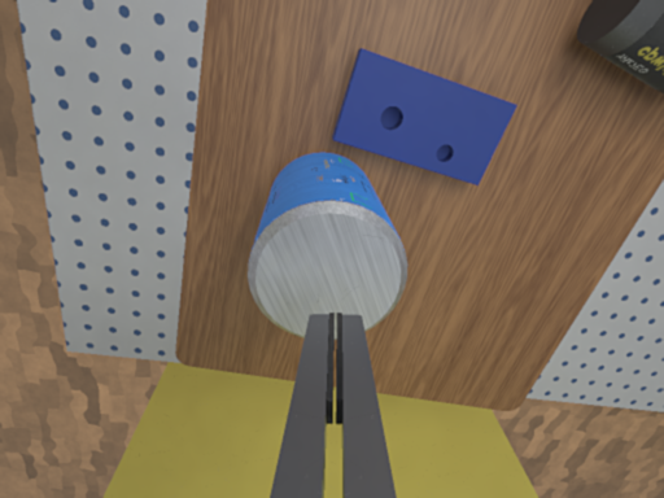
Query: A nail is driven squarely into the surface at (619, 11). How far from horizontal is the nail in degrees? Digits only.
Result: 0
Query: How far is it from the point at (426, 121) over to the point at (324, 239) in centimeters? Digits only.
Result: 12.3
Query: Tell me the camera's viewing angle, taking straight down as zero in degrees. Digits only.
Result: 26
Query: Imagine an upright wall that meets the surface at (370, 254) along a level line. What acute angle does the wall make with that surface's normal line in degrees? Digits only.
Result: 0
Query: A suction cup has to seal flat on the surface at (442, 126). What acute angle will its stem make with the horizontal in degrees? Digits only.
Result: 90
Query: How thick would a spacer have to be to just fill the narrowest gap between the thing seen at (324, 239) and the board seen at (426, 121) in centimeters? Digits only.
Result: 0.9
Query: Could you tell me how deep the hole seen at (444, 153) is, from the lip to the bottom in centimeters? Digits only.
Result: 0.8
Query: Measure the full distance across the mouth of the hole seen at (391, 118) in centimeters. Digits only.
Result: 1.4
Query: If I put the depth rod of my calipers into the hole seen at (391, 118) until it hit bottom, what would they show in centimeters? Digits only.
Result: 1.1
